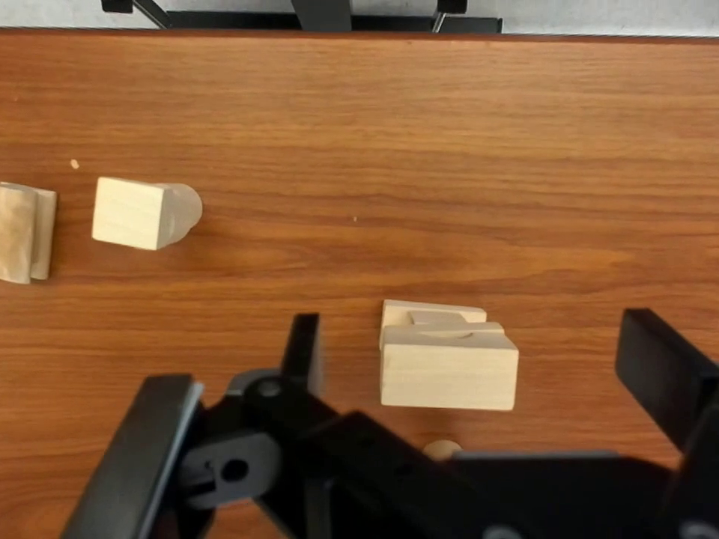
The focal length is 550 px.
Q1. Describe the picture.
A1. A black robotic gripper is open above a brown wood-grained tabletop with several pale wooden blocks on it.

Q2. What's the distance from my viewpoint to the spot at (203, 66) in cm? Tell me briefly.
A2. The depth is 32.9 cm.

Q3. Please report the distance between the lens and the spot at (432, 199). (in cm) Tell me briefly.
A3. Close to 33.5 cm.

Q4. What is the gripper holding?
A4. The gripper doesn't appear to be holding anything; its jaws are open.

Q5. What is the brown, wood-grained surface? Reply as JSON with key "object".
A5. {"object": "tabletop"}

